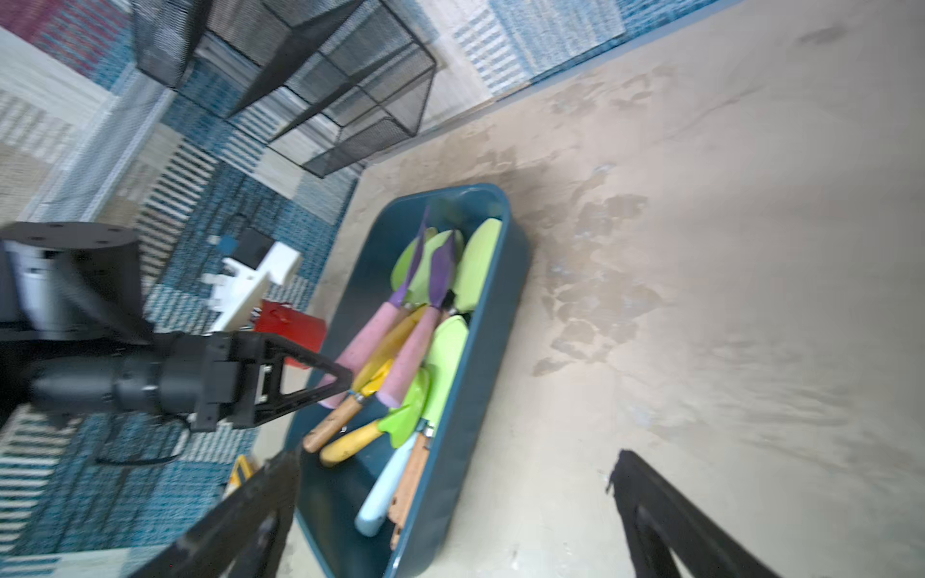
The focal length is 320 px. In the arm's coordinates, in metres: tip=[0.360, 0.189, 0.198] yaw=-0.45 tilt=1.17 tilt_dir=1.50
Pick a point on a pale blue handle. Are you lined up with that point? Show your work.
Pale blue handle: at (374, 510)
Spot straight below the gripper: (643, 492)
Gap right in the image ≈ -0.243 m
Gap up in the image ≈ -0.011 m
Image right, in the arm's axes = (cos(yaw), sin(yaw)) = (cos(-0.45), sin(-0.45)) = (0.900, -0.435)
Image up, in the arm's axes = (-sin(yaw), cos(yaw)) = (0.435, 0.900)
Move = gap right × image right + gap up × image up = -0.243 × (0.900, -0.435) + (-0.011) × (0.435, 0.900) = (-0.223, 0.096) m
Target = tip + move = (0.360, 0.189) + (-0.223, 0.096) = (0.137, 0.285) m
Distance to move = √((-0.223)² + 0.096²) = 0.243 m
Lined up (within 0.02 m)? 0.243 ≥ 0.02, so no
